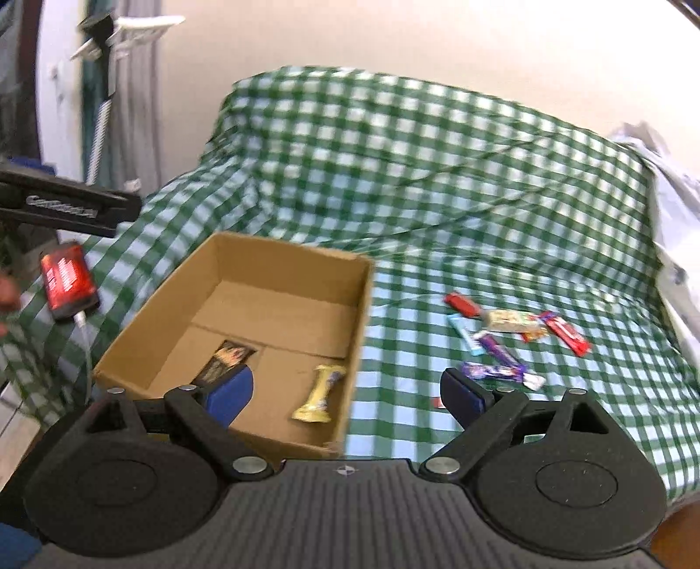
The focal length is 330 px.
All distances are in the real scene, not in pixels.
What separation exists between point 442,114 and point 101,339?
800 mm

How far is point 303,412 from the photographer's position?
14.11 inches

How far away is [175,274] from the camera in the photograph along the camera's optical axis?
428mm

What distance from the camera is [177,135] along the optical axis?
3.071ft

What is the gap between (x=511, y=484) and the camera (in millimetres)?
47

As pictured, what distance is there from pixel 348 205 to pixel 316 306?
31.5cm

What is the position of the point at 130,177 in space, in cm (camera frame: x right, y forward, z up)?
(-64.8, 77.8, 34.5)

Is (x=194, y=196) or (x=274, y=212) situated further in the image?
(x=274, y=212)

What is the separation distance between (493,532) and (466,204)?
772 mm

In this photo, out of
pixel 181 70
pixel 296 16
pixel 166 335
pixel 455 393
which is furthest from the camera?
pixel 181 70

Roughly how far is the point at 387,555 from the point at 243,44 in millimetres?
1096

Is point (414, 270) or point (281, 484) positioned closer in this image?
point (281, 484)

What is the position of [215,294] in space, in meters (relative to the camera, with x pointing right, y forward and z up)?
(-0.235, 0.553, -0.002)

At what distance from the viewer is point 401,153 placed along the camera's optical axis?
0.715m

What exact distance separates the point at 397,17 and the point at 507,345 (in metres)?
0.859

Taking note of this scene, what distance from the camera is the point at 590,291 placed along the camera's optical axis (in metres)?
0.722

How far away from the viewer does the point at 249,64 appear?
2.540 feet

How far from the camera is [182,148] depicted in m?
0.962

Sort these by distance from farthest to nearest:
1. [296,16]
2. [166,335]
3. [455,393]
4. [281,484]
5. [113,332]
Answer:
[296,16]
[166,335]
[113,332]
[455,393]
[281,484]

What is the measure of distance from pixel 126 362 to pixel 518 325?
66.0cm

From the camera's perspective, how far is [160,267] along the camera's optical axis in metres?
0.453

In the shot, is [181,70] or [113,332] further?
[181,70]

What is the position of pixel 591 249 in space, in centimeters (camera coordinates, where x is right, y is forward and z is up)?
(66.7, 70.6, 11.8)
